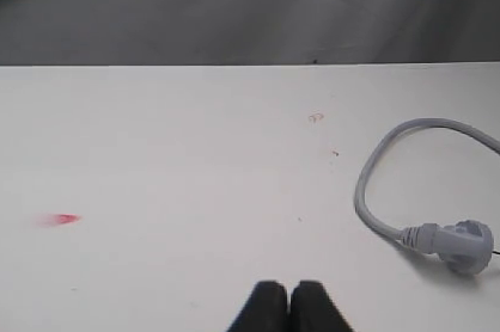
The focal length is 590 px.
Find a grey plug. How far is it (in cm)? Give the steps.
Pixel: (463, 244)
Edge pixels: (407, 247), (493, 247)
Size in pixels = 493 - 407 = 86 px
Real size: about 5.5 cm
Depth = focal length * real size / size in pixels = 590 * 5.5 / 86 = 37.7 cm
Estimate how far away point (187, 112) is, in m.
0.579
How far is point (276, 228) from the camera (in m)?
0.430
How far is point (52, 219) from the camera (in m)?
0.440
